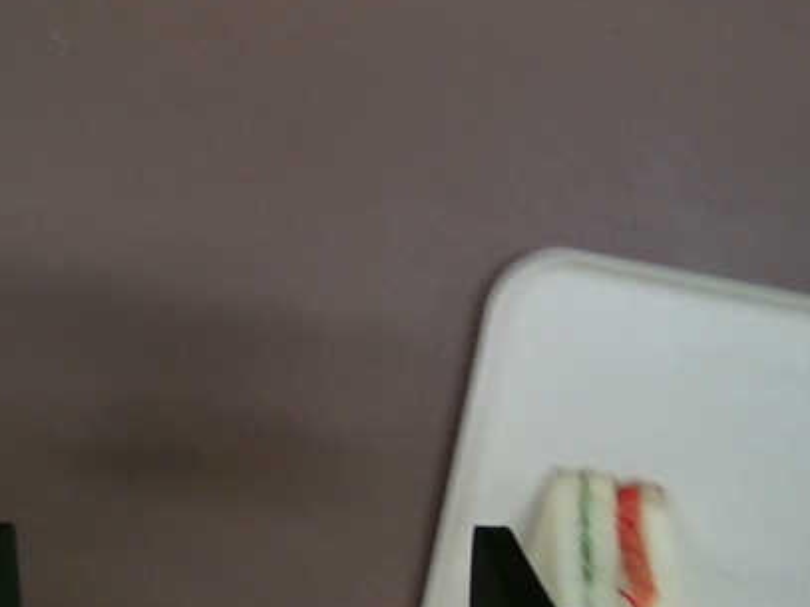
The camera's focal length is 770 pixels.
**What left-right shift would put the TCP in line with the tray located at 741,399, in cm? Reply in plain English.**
Seen from the wrist camera, the tray located at 741,399 is offset from the fingertips by 20.8 centimetres to the right.

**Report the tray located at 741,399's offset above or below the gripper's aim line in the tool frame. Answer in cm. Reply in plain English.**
For the arm to point straight at the tray located at 741,399, its up/down shift in the gripper's frame is 2.7 centimetres down.

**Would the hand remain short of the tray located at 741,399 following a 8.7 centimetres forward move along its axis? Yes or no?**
yes

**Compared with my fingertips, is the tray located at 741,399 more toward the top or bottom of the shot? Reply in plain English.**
The tray located at 741,399 is closer to the top edge than the fingertips.

